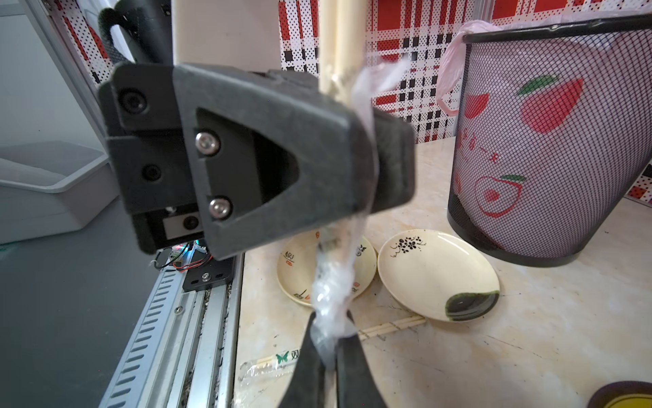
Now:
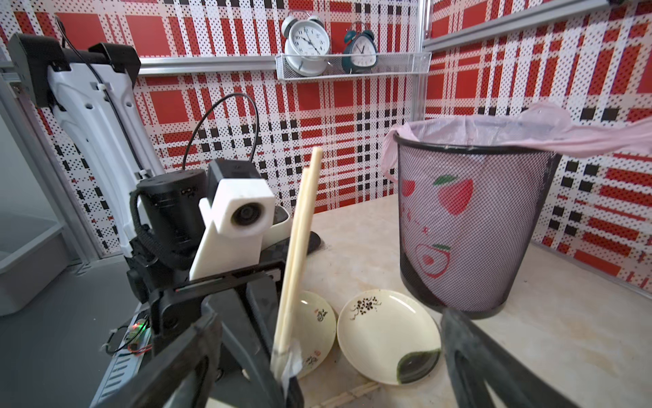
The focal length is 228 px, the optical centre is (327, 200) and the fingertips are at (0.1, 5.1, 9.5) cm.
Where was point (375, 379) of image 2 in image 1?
[421, 313]
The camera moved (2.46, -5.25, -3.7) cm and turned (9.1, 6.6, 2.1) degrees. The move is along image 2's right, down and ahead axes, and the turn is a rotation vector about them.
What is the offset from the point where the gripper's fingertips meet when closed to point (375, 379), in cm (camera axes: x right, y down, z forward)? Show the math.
Match in image 1: (421, 313)
Lens distortion: small
Without the rotation = (421, 313) rotated by (-9.1, -6.6, -2.1) degrees = (404, 353)
Shift in x = 404 - 375 = 29 px
Pixels from centre = 404 - 327 = 77 px
Depth = (focal length * move right - pixels from centre * move ahead) / shift = (228 * 2.46 - 77 * (-3.7)) / 29 = (560.88 - (-284.9)) / 29 = 845.78 / 29 = 29.2 cm
Right of the camera: about 6.1 cm
Down from the camera: about 21.3 cm
From the fingertips = (right, down, depth) - fingertips = (6.1, 21.3, 29.2) - (0.1, 5.1, 9.5) = (6.0, 16.2, 19.7) cm
Between the fingers? no
